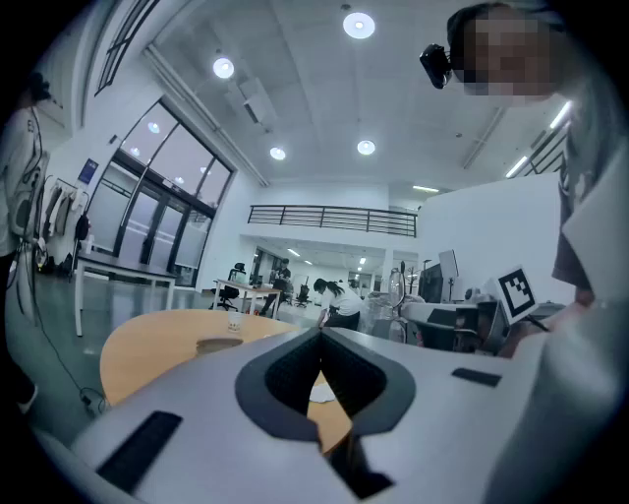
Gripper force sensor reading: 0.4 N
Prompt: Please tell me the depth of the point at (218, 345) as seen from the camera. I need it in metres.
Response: 0.41 meters

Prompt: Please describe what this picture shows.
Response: A wide-angle view from a gripper shows a bright, high-ceilinged indoor workspace with several people, tables, a railed upper level and large glass doors.

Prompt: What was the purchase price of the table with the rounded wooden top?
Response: The photo cannot show that.

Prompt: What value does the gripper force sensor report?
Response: It reports 0.4 N.

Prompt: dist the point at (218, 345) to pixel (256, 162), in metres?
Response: 6.51 meters

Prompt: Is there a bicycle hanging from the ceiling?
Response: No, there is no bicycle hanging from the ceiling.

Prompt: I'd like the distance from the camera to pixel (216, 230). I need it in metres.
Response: 4.13 meters

